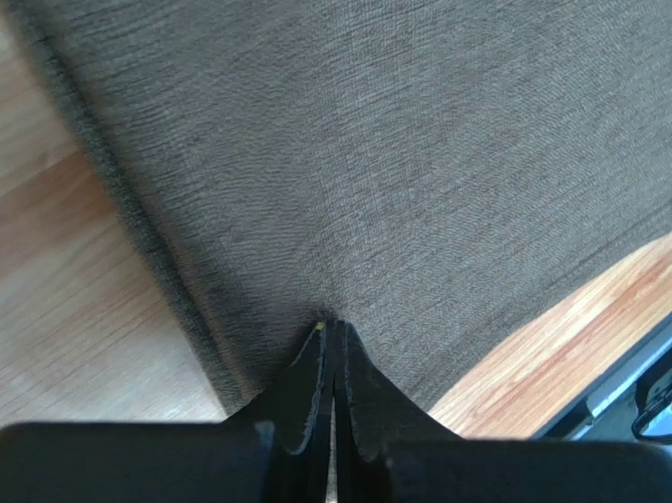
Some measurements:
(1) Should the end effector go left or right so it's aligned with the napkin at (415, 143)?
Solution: Right.
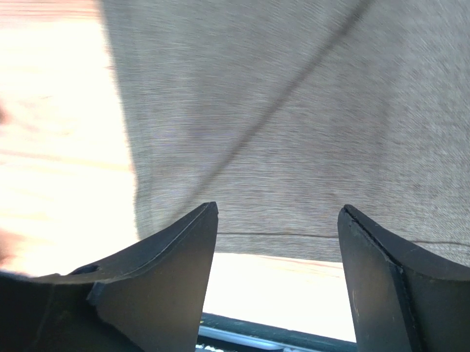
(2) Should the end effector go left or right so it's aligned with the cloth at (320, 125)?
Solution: Right.
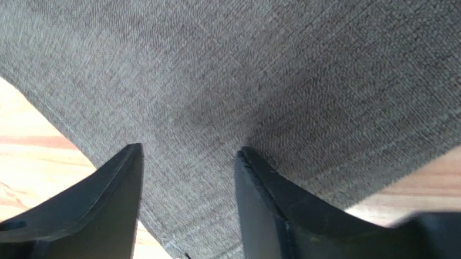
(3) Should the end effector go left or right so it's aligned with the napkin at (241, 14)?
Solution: Right.
